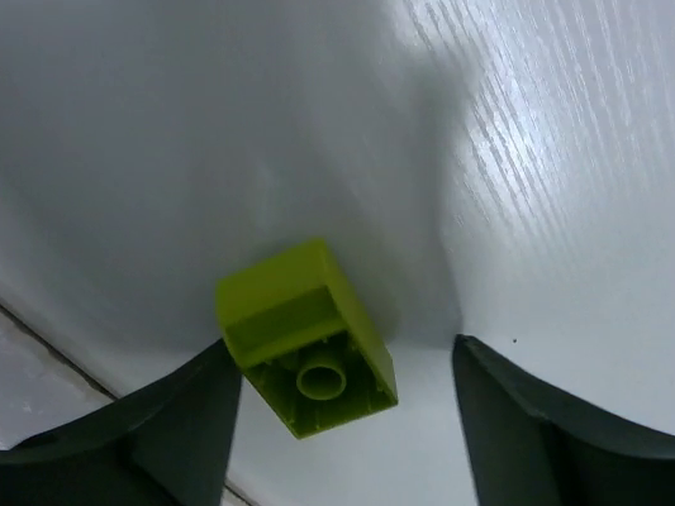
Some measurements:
Q1. Camera-to-pixel (510, 94) range? I need it in mm. Digits only.
A1. 114

Q2. Let me know the depth of pixel (417, 190). I need it in mm. Digits only.
A2. 126

Q3. How far away does pixel (152, 385) sit from the point where this was shot? I need it in mm. Digits only.
A3. 104

